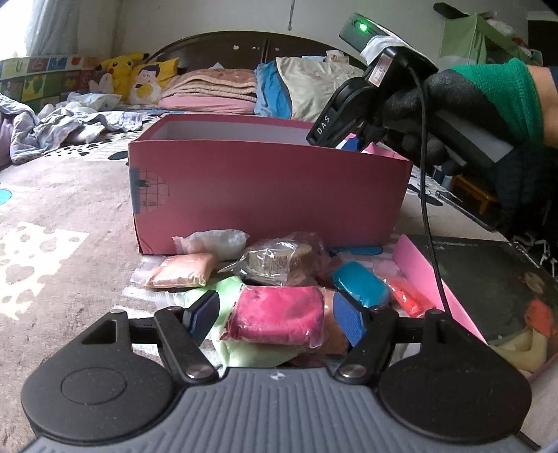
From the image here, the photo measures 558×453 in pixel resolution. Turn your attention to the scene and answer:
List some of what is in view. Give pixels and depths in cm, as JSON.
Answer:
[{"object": "peach bag", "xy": [181, 275], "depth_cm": 18.2}, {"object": "blue bag", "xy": [359, 286], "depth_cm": 19.8}, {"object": "white bag", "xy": [213, 240], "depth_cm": 20.4}, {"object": "pink cardboard box", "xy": [265, 195], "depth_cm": 21.8}, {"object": "wrapped brown roll", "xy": [279, 261], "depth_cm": 18.3}, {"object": "dark pink clay bag", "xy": [279, 310], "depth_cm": 13.5}]

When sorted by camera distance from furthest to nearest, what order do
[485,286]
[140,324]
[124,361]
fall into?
[485,286] > [140,324] > [124,361]

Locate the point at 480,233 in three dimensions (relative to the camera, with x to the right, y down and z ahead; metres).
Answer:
(0.384, 0.004, 0.382)

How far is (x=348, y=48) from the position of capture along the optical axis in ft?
4.70

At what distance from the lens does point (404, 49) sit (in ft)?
0.51

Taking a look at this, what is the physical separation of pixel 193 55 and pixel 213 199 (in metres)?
1.73

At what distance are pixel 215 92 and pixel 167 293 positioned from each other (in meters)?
1.27

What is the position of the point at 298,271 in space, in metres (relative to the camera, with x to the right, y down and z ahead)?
(0.016, 0.028, 0.187)

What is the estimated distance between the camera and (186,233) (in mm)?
219

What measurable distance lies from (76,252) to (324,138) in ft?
0.88

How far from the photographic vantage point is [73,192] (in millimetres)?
307

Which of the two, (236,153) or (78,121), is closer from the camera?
(236,153)

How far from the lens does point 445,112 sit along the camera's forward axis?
0.517 feet

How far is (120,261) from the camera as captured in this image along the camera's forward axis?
207 mm

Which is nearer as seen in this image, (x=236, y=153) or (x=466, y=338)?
(x=466, y=338)

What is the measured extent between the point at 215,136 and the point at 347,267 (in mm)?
271

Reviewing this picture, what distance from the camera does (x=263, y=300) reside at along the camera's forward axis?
13.9 centimetres

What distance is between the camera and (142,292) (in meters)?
0.18
